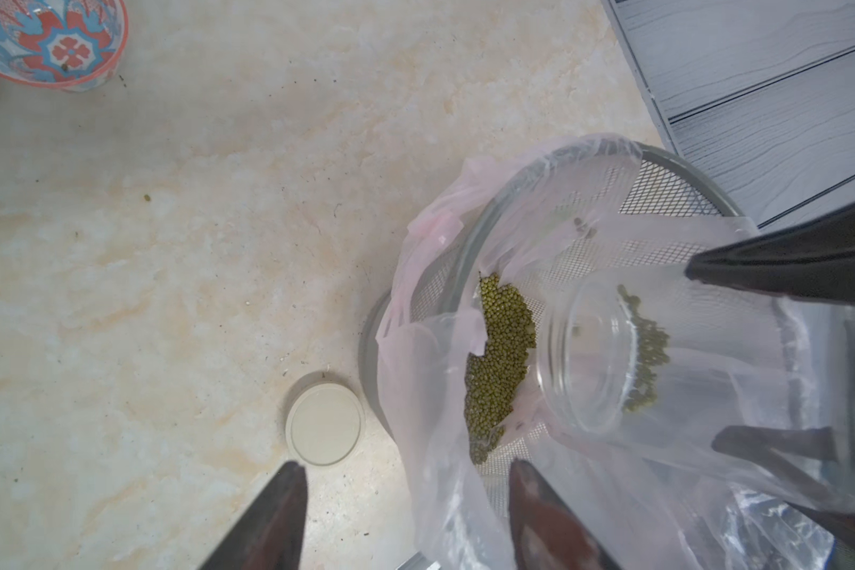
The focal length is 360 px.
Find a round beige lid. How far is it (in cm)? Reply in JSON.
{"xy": [326, 413], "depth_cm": 37.1}
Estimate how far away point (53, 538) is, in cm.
29.6
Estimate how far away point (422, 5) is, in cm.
48.6
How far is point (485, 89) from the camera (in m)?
0.50
